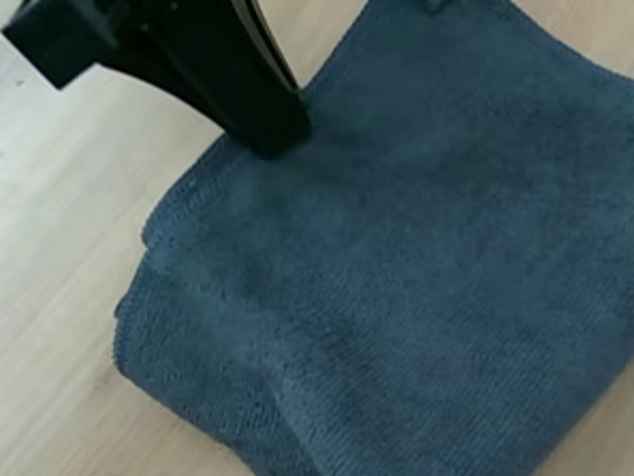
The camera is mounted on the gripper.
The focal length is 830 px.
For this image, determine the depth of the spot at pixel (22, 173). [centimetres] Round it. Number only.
39

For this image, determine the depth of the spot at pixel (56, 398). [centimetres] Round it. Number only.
33

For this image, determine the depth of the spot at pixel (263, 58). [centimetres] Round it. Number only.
29

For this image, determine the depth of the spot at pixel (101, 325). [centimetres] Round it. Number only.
35

